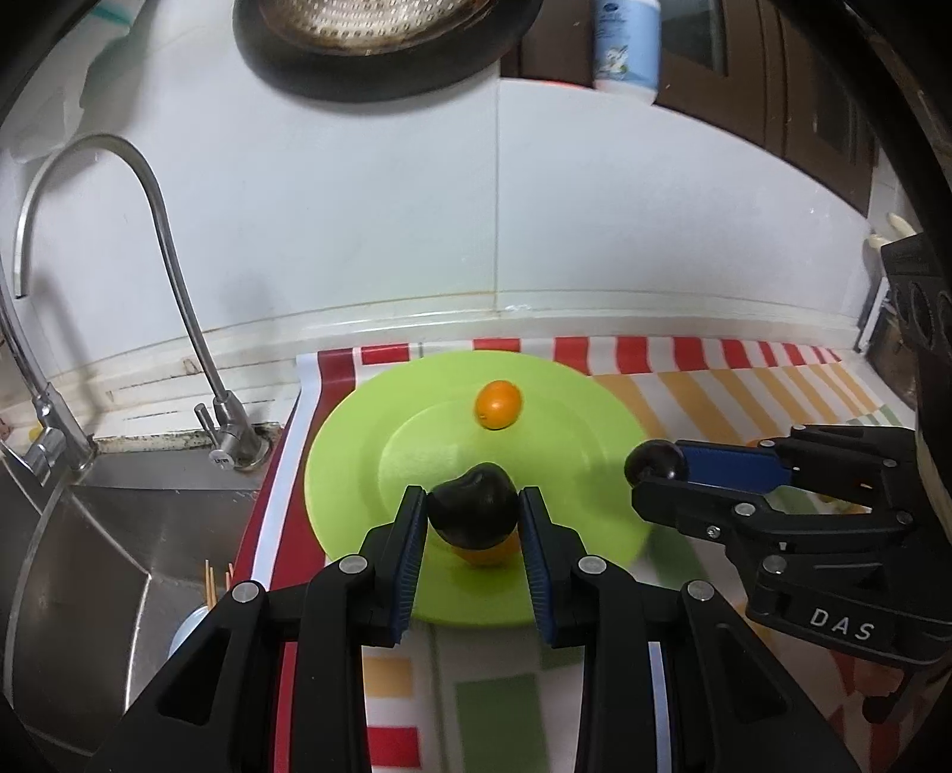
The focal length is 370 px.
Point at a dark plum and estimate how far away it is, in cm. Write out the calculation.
Position in the image: (472, 506)
Opposite edges: (436, 531), (515, 490)
Apparent span = sqrt((515 - 436)^2 + (531 - 490)^2) = 89 px
Actual span: about 2.9 cm
Depth = focal length * actual span / apparent span = 370 * 2.9 / 89 = 12.1 cm
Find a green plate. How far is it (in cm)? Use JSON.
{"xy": [570, 405], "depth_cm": 26.3}
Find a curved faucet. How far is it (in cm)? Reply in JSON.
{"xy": [173, 261], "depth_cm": 15.5}
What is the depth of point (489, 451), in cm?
24.0
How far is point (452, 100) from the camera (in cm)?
19.8
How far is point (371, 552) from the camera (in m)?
0.088
